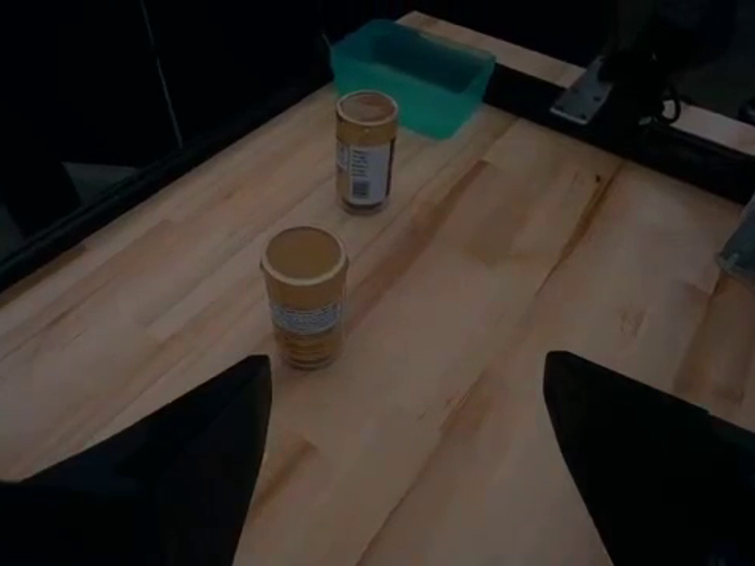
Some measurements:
| the tan-lidded jar near (365, 109) ahead of fingertips along the gripper's axis | 0.409 m |
| alignment offset from the gripper's centerline to the tan-lidded jar near (365, 109) | left by 0.010 m, then up by 0.050 m |
